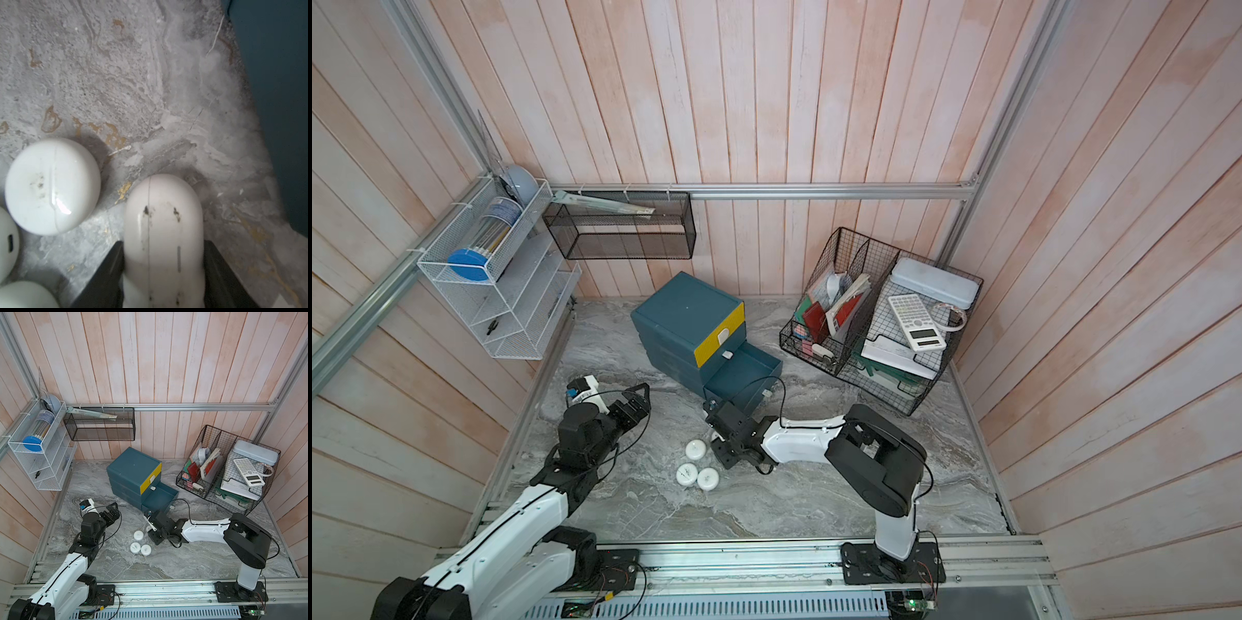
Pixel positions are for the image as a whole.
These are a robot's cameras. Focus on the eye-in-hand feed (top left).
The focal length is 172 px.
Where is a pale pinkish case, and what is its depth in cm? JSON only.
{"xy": [162, 226], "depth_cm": 7.5}
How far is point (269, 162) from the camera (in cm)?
10.1
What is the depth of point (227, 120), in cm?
10.6
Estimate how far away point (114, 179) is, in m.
0.11
